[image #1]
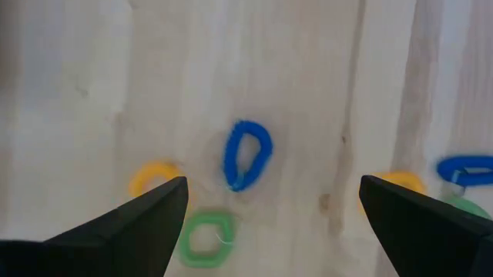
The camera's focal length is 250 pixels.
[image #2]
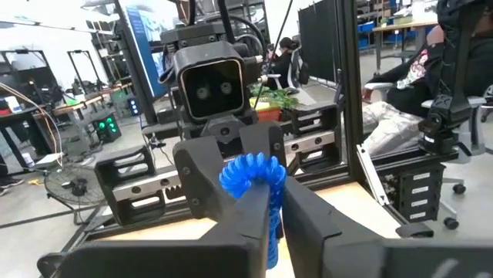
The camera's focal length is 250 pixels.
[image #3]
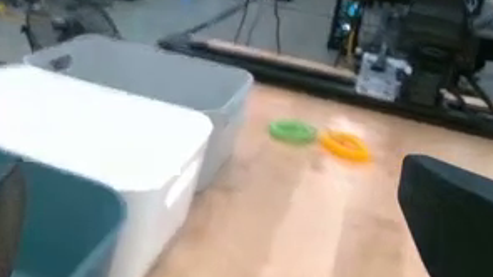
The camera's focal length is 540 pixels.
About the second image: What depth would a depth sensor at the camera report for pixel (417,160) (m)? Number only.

0.654

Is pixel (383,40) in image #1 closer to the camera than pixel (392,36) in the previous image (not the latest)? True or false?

True.

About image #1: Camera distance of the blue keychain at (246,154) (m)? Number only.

0.210

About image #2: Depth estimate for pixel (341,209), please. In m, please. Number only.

0.572

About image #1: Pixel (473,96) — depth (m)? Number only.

0.210

